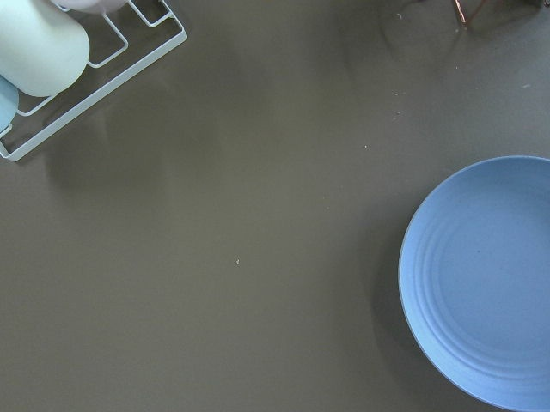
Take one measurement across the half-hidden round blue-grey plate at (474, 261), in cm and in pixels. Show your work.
True size: about 20.6 cm
Opposite edges: (474, 164), (474, 396)
Size in the image = 396 - 164 = 232 px
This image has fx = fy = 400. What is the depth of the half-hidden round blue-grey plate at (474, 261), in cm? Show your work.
Depth = focal length * true size / size in the image = 400 * 20.6 / 232 = 35.5 cm
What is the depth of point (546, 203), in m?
0.378
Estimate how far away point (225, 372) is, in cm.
38.0
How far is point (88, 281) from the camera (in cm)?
39.7
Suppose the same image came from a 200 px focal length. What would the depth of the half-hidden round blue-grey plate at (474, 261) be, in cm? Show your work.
Depth = focal length * true size / size in the image = 200 * 20.6 / 232 = 17.8 cm
